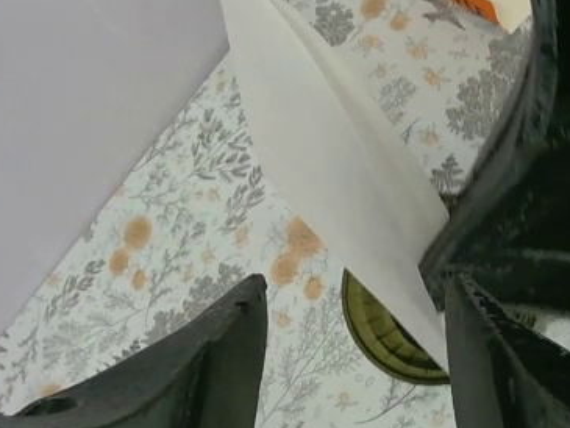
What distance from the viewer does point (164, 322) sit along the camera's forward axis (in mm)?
677

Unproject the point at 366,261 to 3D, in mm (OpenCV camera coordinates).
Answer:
(24, 14, 179)

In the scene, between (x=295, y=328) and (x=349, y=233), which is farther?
(x=295, y=328)

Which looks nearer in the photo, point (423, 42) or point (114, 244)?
point (423, 42)

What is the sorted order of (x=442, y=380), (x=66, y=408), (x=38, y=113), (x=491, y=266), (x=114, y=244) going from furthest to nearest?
(x=114, y=244), (x=38, y=113), (x=442, y=380), (x=491, y=266), (x=66, y=408)

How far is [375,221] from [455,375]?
0.05 m

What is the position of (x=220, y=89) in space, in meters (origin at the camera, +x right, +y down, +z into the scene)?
(-0.072, -0.143, 0.718)

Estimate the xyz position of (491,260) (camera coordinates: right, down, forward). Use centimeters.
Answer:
(5.3, 1.2, 15.3)

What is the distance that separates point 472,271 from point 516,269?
1.2 cm

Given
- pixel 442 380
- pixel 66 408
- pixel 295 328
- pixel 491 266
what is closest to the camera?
pixel 66 408

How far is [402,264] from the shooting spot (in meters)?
0.17

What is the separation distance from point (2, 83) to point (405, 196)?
1.784ft

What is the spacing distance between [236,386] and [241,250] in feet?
1.76

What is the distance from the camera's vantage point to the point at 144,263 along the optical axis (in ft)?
2.33

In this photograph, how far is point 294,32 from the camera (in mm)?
149

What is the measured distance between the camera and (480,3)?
0.54 m

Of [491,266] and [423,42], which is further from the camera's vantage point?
[423,42]

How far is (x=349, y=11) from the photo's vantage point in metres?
0.66

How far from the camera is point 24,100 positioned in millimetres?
628

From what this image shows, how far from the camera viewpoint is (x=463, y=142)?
0.56 m

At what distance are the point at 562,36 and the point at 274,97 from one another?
8.4 centimetres

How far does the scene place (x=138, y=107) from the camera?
28.04 inches

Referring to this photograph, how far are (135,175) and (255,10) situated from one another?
622 mm
